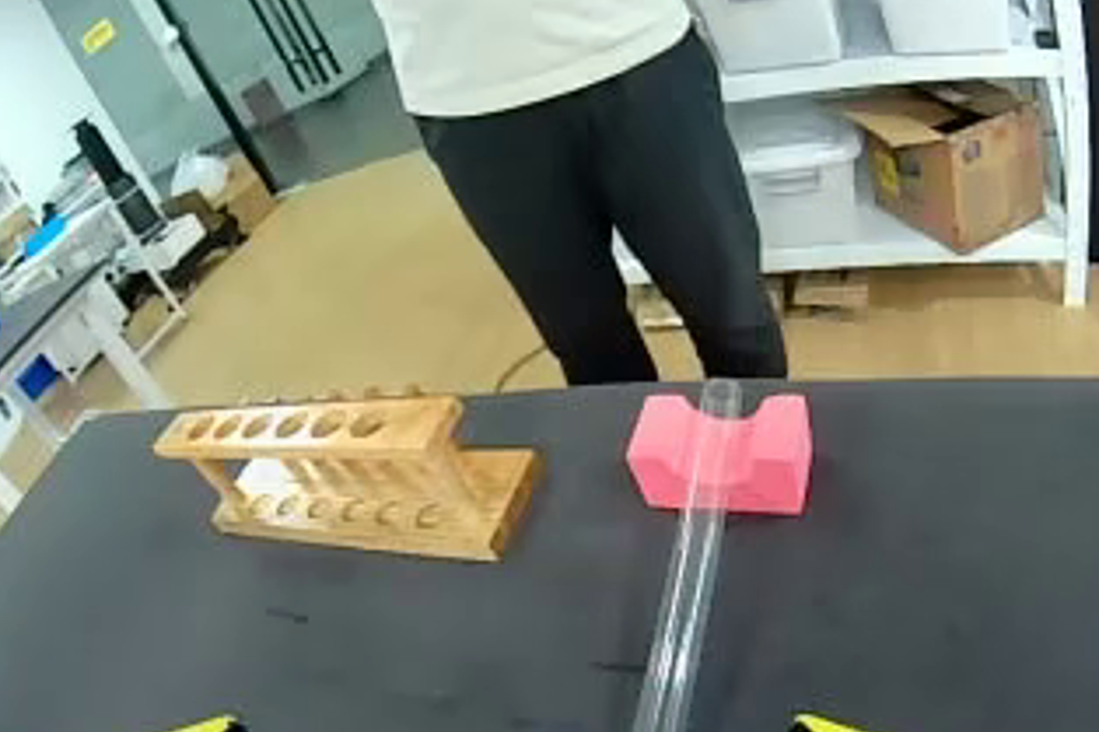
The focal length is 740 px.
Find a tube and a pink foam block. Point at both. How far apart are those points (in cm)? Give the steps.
Tube: pixel (684, 607), depth ≈ 31.2 cm
Pink foam block: pixel (764, 460), depth ≈ 32.0 cm
Difference across the image ≈ 7.4 cm
Depth difference = 32.0 − 31.2 = 0.8 cm
Straight-line distance = √(difference across the image² + depth difference²) = √(7.4² + 0.8²) = 7.4 cm
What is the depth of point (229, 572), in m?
0.462
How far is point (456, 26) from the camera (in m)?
0.644
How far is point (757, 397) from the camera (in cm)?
39.2
